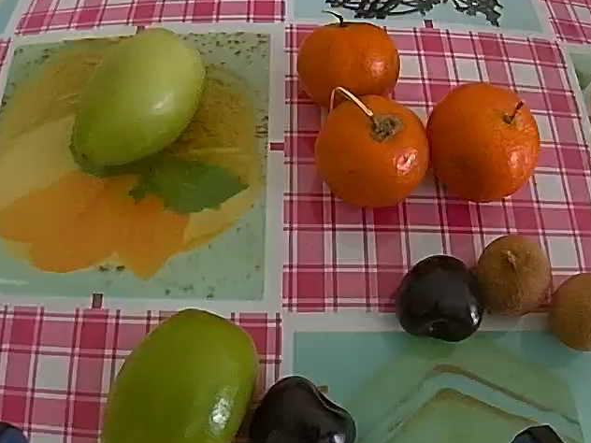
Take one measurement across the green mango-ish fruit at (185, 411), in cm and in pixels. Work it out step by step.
True size ~ 3.5 cm
Edges: (115, 376), (234, 435)
Apparent size = sqrt((234 - 115)**2 + (435 - 376)**2) = 133 px
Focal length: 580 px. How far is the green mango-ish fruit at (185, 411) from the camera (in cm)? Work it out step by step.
Depth = focal length * true size / apparent size = 580 * 3.5 / 133 = 15.3 cm
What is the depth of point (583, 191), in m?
0.193
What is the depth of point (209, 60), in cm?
21.7
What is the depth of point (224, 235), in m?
0.190
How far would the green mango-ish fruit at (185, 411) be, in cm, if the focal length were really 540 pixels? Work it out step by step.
Depth = focal length * true size / apparent size = 540 * 3.5 / 133 = 14.2 cm
